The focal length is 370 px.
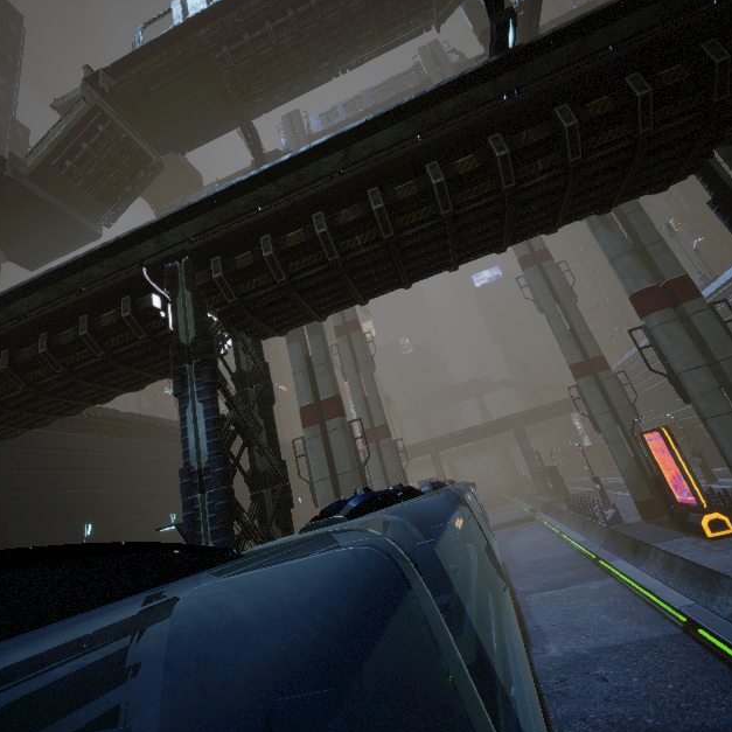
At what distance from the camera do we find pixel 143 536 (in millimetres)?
20750

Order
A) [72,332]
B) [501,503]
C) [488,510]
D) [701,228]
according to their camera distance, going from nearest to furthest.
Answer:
[72,332], [701,228], [488,510], [501,503]

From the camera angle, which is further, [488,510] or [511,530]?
[488,510]

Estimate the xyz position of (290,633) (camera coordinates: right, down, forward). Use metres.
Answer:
(-0.56, 1.97, 2.77)

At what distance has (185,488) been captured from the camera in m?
7.86

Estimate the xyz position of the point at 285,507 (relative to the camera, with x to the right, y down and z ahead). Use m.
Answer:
(-2.13, 3.72, 9.87)

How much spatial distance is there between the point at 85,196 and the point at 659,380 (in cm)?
5272

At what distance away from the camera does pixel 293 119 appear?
39.4 meters

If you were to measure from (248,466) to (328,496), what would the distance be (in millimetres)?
17718

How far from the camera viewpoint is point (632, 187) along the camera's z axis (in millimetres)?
8669

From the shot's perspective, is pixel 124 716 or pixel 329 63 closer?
pixel 124 716

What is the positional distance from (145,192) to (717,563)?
5033 cm

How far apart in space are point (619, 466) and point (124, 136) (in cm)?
3560

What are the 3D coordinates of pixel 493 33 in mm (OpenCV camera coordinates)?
(2340, -6125, 6838)

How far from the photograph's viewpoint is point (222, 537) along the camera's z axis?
742 cm

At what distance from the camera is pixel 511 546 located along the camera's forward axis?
102 ft

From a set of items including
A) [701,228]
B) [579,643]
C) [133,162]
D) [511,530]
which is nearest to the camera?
[579,643]

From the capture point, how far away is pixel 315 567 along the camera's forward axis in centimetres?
284

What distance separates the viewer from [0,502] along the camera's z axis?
15.0 meters

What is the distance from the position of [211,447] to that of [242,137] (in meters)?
45.8

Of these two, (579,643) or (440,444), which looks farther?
(440,444)

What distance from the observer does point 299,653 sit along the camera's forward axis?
8.90ft

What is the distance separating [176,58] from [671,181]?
23.9 meters
